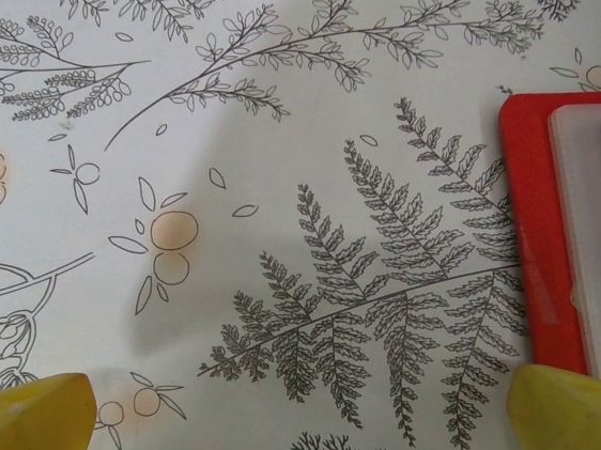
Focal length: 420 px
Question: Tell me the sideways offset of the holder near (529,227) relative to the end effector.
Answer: right: 58 mm

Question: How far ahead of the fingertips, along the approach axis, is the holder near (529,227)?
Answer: 26 mm

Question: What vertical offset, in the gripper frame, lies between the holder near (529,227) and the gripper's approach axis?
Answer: up: 29 mm

